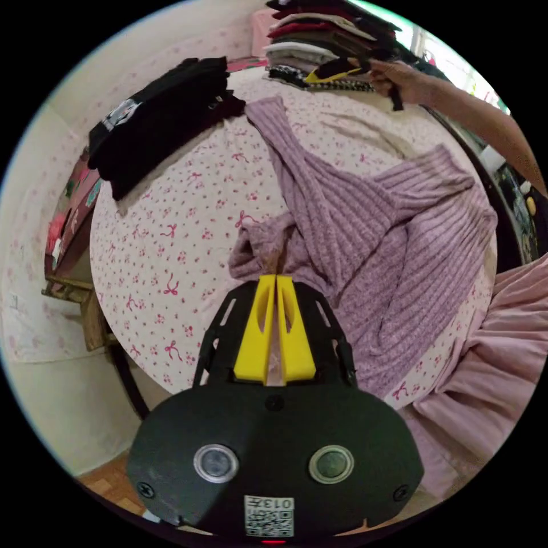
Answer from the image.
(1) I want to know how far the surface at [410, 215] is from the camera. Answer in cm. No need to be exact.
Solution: It's 19 cm away.
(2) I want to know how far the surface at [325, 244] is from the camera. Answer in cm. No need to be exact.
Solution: About 18 cm from the camera.
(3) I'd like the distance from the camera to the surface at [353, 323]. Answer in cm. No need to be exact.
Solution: 18 cm, roughly.
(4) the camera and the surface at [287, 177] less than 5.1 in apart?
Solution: No.
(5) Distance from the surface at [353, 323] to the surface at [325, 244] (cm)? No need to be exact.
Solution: Around 10 cm.
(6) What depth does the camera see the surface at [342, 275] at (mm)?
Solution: 183 mm or so.
